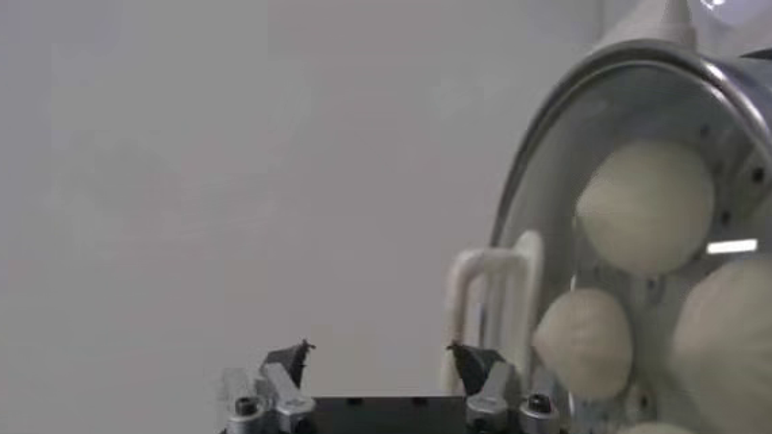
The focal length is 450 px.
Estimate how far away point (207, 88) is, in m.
0.608
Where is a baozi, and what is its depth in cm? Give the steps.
Pixel: (645, 203)
Edge pixels: (617, 267), (678, 145)
Size in the image = sqrt((678 - 617)**2 + (267 - 145)**2) = 136 px
Physical size ~ 7.8 cm
Distance from the camera = focal length * physical size / size in the image = 450 * 7.8 / 136 = 25.8 cm
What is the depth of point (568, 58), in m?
0.637
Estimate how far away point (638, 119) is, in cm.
25.2
